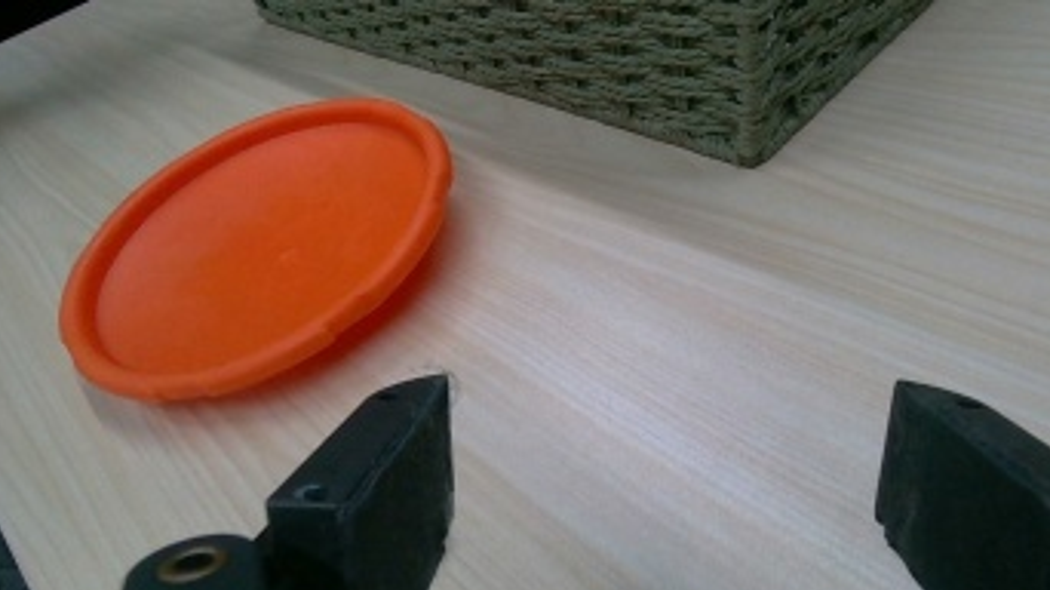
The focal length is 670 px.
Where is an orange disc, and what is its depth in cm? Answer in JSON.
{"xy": [265, 241], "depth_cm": 26.1}
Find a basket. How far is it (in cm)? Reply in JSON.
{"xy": [698, 72], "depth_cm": 22.9}
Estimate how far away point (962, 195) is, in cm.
21.5
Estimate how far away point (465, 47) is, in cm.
31.2
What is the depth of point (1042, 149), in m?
0.221
